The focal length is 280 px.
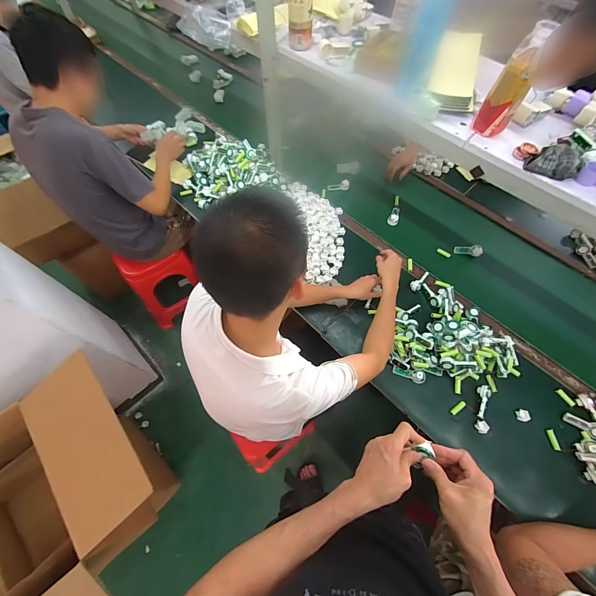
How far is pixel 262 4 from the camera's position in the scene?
82.6cm

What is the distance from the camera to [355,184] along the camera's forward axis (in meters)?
1.253

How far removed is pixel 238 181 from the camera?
45.90 inches

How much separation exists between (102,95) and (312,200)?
2.958 ft

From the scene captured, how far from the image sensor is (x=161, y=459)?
1.431 m

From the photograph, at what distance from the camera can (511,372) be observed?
33.80 inches

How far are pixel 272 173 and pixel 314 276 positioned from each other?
51.3 cm

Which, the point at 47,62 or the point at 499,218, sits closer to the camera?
the point at 47,62

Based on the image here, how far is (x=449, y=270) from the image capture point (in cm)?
110.4

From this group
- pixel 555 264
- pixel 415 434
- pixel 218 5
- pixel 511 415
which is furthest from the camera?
pixel 555 264

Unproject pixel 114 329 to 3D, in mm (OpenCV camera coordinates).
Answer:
(-978, 167, 1516)

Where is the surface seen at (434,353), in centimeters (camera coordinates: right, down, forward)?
(41.5, 16.8, 86.3)

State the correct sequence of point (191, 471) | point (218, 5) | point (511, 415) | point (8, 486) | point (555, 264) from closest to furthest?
1. point (511, 415)
2. point (8, 486)
3. point (218, 5)
4. point (555, 264)
5. point (191, 471)

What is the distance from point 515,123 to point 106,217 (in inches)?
54.29

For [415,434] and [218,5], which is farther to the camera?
[218,5]

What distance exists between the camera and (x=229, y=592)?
351 millimetres

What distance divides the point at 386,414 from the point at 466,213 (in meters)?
0.975

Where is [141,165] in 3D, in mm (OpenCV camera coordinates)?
(-735, -622, 1331)

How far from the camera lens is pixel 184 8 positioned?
1.079m

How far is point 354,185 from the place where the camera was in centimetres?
125.6

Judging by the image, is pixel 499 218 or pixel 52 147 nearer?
pixel 52 147

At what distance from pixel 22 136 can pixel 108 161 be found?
279 millimetres

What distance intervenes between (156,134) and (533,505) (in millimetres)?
1864
